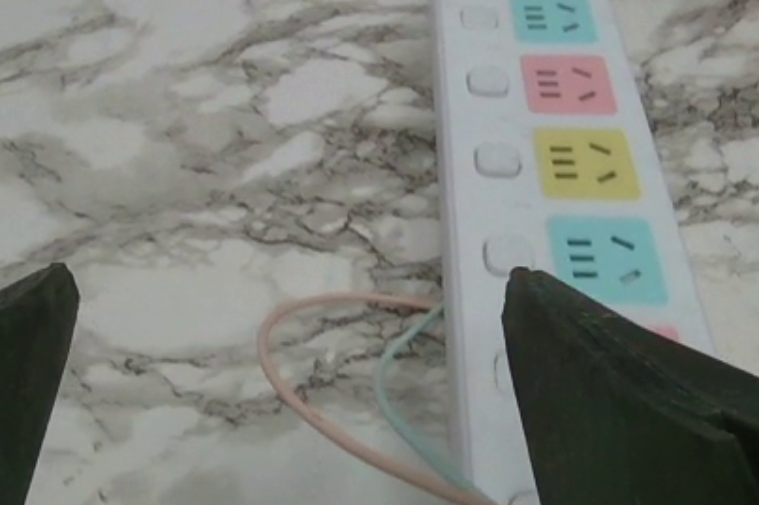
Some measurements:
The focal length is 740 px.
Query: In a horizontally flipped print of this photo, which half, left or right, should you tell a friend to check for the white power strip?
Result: left
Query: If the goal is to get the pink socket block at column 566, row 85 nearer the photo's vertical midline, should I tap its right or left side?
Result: right
